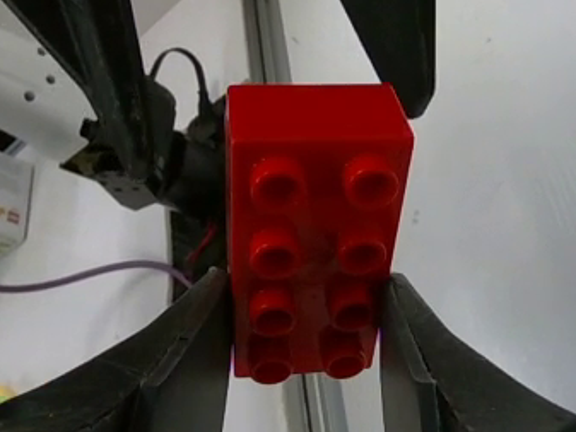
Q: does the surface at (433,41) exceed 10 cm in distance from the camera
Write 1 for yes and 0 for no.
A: 1
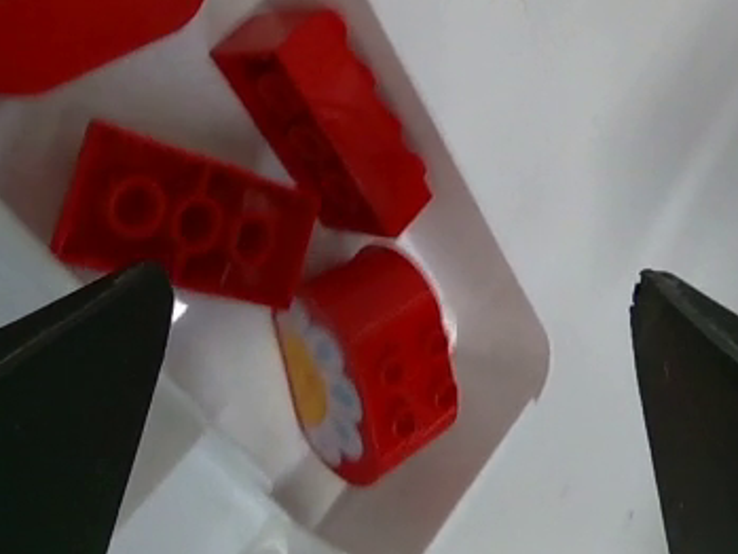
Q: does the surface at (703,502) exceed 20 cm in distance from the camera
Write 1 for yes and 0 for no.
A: 0
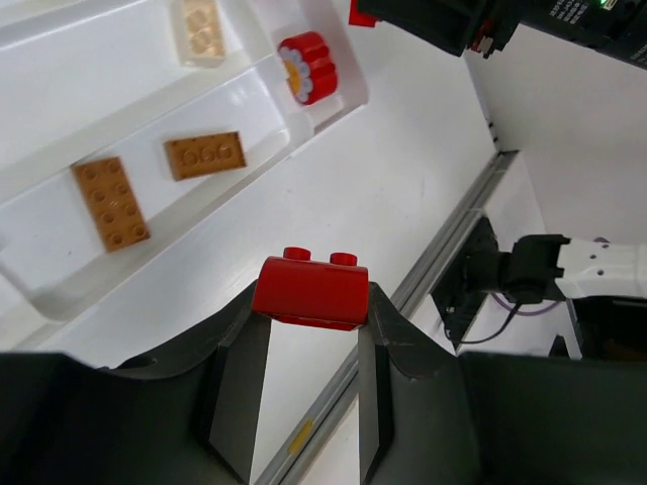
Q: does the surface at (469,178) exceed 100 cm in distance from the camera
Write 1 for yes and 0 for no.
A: 0
